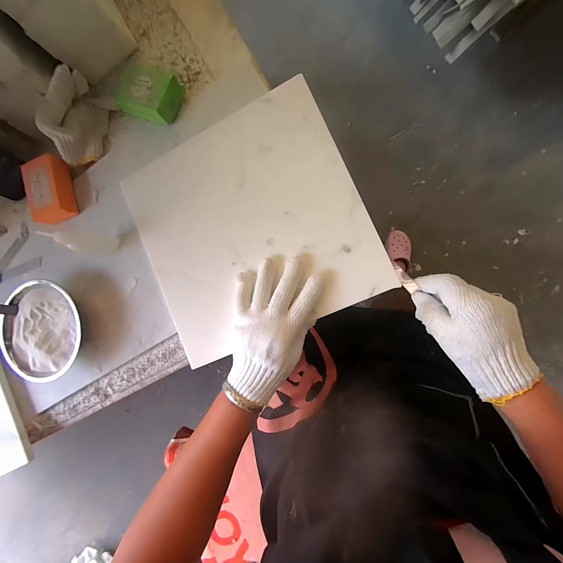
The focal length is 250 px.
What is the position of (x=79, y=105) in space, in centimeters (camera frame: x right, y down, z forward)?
(-30.4, -26.5, 37.0)

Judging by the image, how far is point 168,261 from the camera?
0.360 m

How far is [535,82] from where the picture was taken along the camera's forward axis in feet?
3.456

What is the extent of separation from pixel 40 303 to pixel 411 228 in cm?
122.0

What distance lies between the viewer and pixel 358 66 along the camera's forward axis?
1.131 metres

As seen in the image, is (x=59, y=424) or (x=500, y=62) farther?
(x=500, y=62)

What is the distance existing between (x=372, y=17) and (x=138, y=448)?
2816 millimetres

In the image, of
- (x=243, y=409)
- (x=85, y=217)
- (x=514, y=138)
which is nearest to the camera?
(x=243, y=409)

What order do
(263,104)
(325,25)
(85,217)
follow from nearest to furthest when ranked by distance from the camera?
(263,104)
(85,217)
(325,25)

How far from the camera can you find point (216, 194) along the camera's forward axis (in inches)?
13.72

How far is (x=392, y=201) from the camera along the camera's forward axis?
1.096 m

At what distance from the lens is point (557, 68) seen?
1.007 m

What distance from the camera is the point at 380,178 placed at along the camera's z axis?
3.641 feet

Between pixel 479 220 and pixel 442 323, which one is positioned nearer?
pixel 442 323

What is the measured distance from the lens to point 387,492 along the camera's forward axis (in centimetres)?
23.8

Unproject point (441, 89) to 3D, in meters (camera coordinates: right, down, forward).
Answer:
(0.703, -0.844, 1.080)

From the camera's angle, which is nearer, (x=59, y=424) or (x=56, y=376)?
(x=56, y=376)

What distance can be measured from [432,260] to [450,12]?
0.869m

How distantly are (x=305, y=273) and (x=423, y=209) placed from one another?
3.341ft

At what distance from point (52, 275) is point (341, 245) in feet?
1.653

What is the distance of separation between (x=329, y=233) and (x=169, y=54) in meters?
0.382

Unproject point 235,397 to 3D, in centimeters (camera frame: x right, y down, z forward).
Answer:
(-5.4, 13.6, 28.9)

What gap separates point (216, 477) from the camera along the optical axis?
0.904 ft
